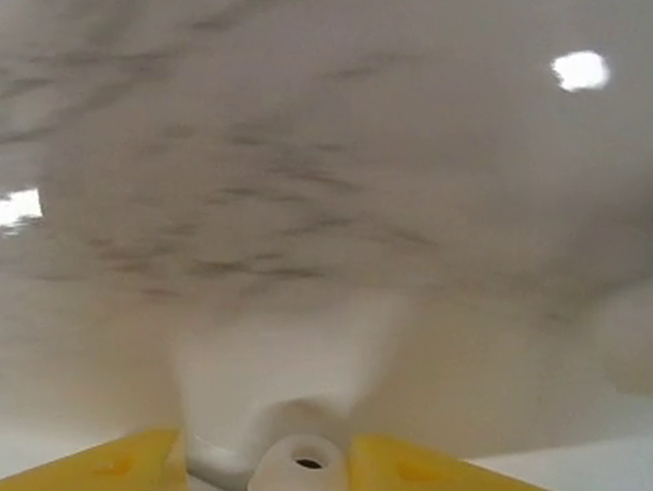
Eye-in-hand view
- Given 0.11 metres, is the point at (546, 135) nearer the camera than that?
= Yes
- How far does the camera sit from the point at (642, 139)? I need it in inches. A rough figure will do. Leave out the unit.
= 3
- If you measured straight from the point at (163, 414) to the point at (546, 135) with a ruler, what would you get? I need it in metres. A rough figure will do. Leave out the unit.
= 0.06
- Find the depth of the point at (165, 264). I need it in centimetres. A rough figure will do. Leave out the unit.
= 8
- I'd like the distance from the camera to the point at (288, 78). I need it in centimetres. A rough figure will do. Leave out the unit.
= 7
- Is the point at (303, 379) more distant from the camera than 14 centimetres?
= No
